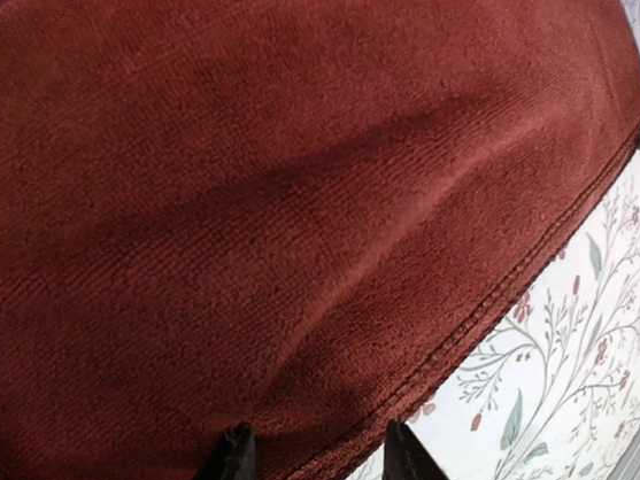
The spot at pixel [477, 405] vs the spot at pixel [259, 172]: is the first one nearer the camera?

Nope

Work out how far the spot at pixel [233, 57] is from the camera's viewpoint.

It's about 3.0 in away.

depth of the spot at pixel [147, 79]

Estimated at 2.8 in.

